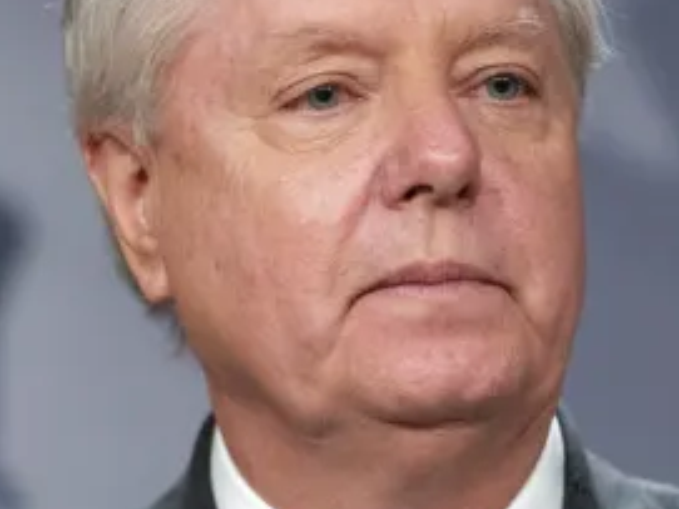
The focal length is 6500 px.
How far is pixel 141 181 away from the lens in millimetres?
5504

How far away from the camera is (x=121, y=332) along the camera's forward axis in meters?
7.47

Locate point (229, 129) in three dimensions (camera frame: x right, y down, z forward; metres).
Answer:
(-0.09, -0.10, 5.17)

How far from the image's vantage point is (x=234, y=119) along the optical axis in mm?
5167

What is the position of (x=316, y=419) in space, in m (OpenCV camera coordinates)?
(-0.02, 0.13, 5.06)

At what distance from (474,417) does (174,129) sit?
0.45 meters

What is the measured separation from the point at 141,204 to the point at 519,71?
456 mm

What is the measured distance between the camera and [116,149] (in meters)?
5.52

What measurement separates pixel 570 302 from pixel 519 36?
23 centimetres

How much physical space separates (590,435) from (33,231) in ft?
2.30

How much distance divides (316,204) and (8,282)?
2454 mm

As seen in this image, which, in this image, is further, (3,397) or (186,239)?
(3,397)

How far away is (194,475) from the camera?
5.46 meters

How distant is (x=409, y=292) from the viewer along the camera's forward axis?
491 cm

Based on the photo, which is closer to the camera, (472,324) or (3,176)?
(472,324)

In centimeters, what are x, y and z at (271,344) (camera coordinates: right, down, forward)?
(-5, 7, 507)

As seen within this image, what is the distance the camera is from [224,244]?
5.15 meters

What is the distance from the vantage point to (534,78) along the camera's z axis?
5.22 m

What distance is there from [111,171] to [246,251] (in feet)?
1.56

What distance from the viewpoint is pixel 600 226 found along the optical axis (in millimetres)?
7638

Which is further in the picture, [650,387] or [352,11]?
[650,387]
